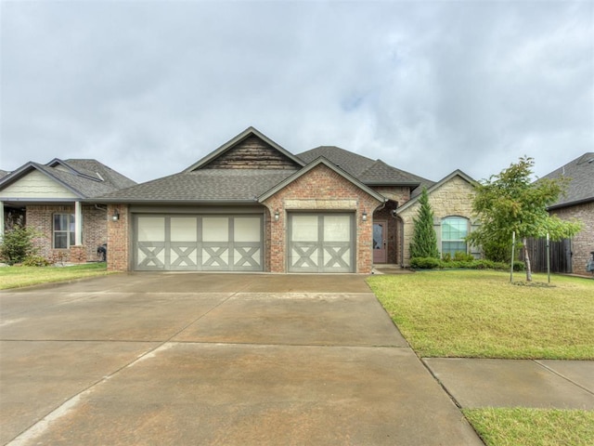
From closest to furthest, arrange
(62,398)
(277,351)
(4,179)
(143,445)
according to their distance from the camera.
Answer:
(143,445), (62,398), (277,351), (4,179)

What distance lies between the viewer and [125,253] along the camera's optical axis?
43.7 ft

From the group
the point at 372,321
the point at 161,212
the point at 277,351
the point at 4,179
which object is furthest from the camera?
the point at 4,179

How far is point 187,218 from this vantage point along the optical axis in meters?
13.6

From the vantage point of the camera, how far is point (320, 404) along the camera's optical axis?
2871 mm

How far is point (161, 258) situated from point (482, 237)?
1230 centimetres

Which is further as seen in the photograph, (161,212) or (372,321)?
(161,212)

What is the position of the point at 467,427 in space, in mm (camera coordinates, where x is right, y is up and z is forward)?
(1342, -1613, 2514)

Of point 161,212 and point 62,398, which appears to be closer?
point 62,398

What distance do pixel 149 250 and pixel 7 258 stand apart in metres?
8.19

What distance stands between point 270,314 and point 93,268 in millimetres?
12040

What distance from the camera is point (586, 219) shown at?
13.5 metres

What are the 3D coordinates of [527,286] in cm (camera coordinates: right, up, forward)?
(666, -183, 920)

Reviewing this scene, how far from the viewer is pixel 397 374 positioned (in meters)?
3.48

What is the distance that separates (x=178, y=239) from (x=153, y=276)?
223 centimetres

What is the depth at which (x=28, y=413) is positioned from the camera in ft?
9.00

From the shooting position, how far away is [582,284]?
9875 mm

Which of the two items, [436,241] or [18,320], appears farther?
[436,241]

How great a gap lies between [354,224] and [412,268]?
382cm

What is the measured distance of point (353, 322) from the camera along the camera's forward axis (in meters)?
5.52

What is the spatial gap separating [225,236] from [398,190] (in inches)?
359

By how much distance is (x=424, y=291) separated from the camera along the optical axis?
27.1 feet

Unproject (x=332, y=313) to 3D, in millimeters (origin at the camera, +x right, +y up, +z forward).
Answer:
(691, -1750, 6168)
